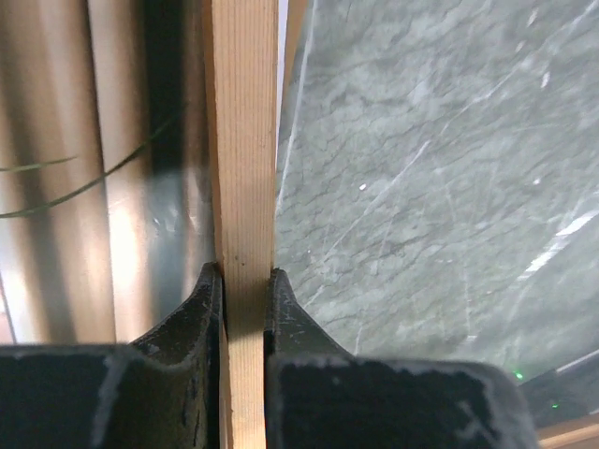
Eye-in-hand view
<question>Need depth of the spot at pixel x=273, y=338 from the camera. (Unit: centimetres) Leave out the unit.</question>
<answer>8.3</answer>
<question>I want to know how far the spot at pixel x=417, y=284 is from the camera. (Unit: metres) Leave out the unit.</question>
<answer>0.284</answer>
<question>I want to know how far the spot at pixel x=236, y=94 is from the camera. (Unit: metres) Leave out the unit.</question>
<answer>0.099</answer>
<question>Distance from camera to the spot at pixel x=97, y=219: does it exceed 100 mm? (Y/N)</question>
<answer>Y</answer>
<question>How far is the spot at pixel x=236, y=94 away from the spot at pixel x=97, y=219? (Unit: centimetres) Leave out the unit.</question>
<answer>11.8</answer>
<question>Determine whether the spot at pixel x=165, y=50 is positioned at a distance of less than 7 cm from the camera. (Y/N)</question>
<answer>N</answer>
